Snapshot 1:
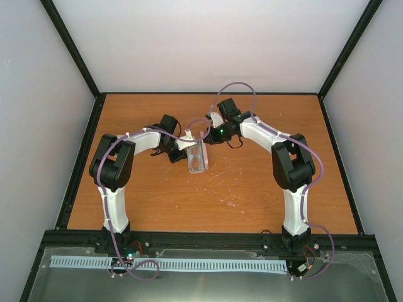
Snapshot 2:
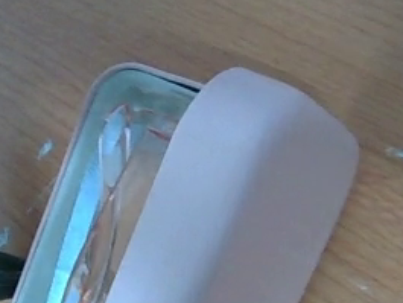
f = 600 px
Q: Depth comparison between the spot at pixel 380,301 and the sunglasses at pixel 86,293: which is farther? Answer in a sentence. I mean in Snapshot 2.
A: Checking the spot at pixel 380,301 against the sunglasses at pixel 86,293, the farther from the camera turns out to be the sunglasses at pixel 86,293.
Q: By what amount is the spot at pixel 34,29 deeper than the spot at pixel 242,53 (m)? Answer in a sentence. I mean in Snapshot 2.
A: The distance from the camera to the spot at pixel 34,29 minus the distance to the spot at pixel 242,53 comes out to 0.032 m.
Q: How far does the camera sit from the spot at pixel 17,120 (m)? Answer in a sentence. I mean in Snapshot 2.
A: Along the camera's viewing axis, the spot at pixel 17,120 is 0.213 m out.
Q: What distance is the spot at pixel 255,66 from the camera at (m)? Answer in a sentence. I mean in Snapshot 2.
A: The camera's distance to the spot at pixel 255,66 comes out to 0.181 m.
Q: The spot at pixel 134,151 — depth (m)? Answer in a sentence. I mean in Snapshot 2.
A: The depth of the spot at pixel 134,151 is 0.184 m.
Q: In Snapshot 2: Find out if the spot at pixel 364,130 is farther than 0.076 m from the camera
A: yes
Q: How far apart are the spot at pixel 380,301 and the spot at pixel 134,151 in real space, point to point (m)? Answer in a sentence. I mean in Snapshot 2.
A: The 3D distance between the spot at pixel 380,301 and the spot at pixel 134,151 comes to 0.081 m.
